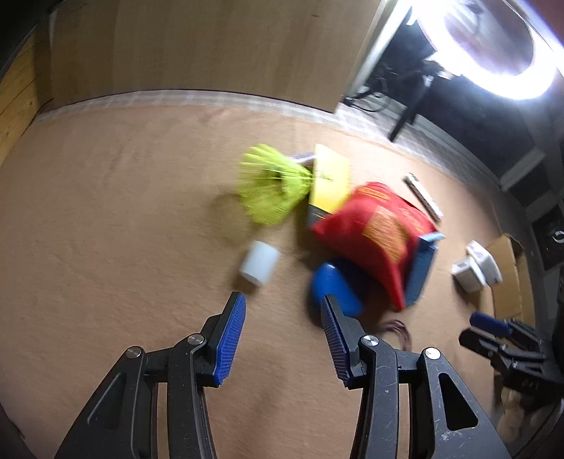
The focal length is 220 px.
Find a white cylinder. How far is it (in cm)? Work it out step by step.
Pixel: (257, 267)
Edges: (250, 281), (268, 245)
Span in pixels = sqrt((268 - 250)**2 + (281 - 245)**2) = 40 px
Real span ~ 3.1 cm
Distance from the camera = focal length * real span / span in pixels = 220 * 3.1 / 40 = 17.1 cm
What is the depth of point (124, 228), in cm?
14.8
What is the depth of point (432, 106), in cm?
39.2
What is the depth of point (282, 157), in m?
0.16
